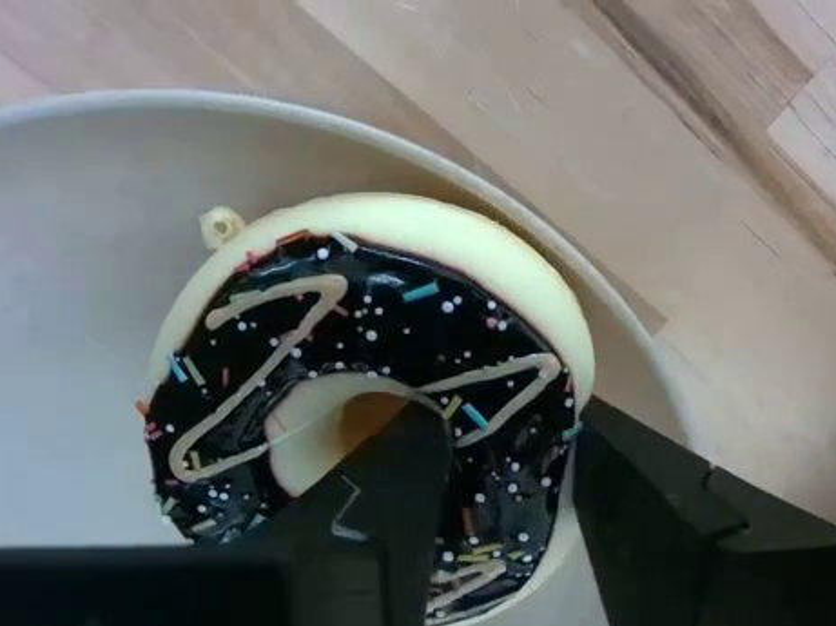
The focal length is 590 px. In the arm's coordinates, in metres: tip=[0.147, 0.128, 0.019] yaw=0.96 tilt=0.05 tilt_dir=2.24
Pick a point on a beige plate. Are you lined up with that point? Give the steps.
Beige plate: pixel (49, 196)
Where the gripper would land: (517, 425)
Gap right in the picture ≈ -0.081 m
Gap up in the picture ≈ 0.040 m
Picture right, in the arm's axes = (cos(yaw), sin(yaw)) = (cos(0.96), sin(0.96)) = (0.574, 0.819)
Picture up, in the arm's axes = (-sin(yaw), cos(yaw)) = (-0.819, 0.574)
Move = gap right · picture right + gap up · picture up = -0.081 · (0.574, 0.819) + 0.040 · (-0.819, 0.574) = (-0.079, -0.043) m
Target = tip + move = (0.147, 0.128) + (-0.079, -0.043) = (0.068, 0.085) m
Distance to move = √((-0.079)² + (-0.043)²) = 0.090 m
Lined up (within 0.02 m)? 0.090 ≥ 0.02, so no
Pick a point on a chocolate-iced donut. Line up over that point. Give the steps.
Chocolate-iced donut: pixel (372, 293)
Where the gripper would land: (517, 425)
Gap right in the picture ≈ -0.024 m
Gap up in the picture ≈ 0.029 m
Picture right, in the arm's axes = (cos(yaw), sin(yaw)) = (cos(0.96), sin(0.96)) = (0.574, 0.819)
Picture up, in the arm's axes = (-sin(yaw), cos(yaw)) = (-0.819, 0.574)
Move = gap right · picture right + gap up · picture up = -0.024 · (0.574, 0.819) + 0.029 · (-0.819, 0.574) = (-0.038, -0.003) m
Target = tip + move = (0.147, 0.128) + (-0.038, -0.003) = (0.109, 0.125) m
Distance to move = √((-0.038)² + (-0.003)²) = 0.038 m
Lined up before the move (within 0.02 m)? 0.038 ≥ 0.02, so no
